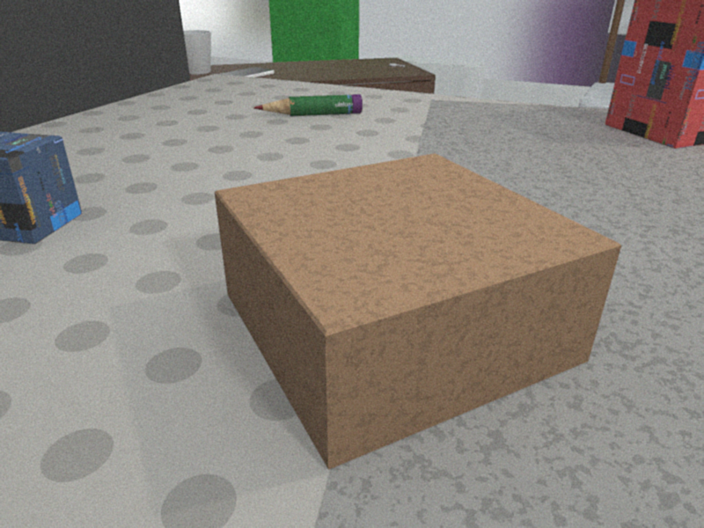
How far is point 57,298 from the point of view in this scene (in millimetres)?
227

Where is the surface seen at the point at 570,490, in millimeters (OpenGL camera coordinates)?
(60, -62, -146)

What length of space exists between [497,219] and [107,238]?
7.85 inches

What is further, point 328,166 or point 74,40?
point 74,40

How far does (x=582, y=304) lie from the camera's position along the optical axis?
0.567ft

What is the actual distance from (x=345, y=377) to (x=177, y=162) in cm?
29.0

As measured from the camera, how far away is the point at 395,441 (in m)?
0.159

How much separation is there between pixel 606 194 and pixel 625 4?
2061 millimetres

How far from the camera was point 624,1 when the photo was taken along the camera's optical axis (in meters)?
1.963

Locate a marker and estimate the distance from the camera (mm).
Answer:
[316,105], 483 mm

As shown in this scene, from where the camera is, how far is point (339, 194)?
20.1 cm

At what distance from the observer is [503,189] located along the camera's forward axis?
0.207 metres

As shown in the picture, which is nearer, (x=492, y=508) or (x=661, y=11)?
(x=492, y=508)

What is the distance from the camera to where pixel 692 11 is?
14.95 inches

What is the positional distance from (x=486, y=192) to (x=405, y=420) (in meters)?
0.094

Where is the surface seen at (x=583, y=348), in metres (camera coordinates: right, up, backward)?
(0.080, -0.029, -0.185)

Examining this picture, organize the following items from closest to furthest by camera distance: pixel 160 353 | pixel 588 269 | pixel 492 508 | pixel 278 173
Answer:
pixel 492 508, pixel 588 269, pixel 160 353, pixel 278 173

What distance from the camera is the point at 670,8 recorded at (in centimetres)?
39.5
